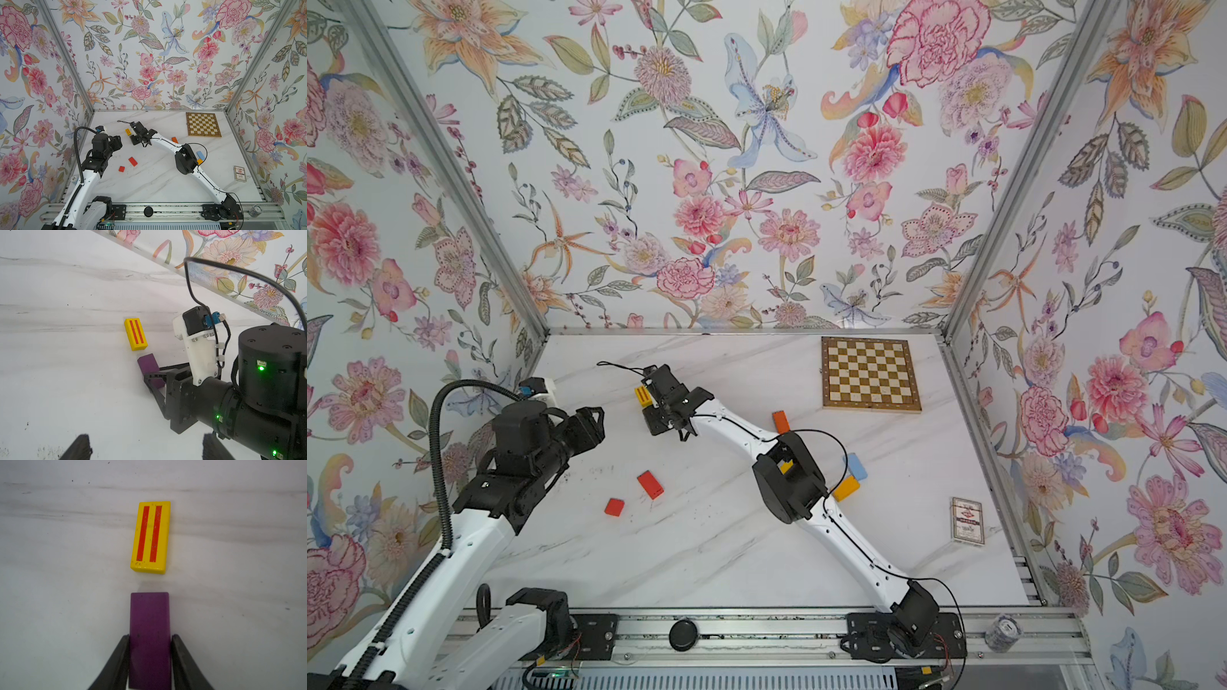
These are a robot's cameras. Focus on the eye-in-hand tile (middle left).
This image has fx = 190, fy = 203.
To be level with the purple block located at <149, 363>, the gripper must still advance 220 mm.
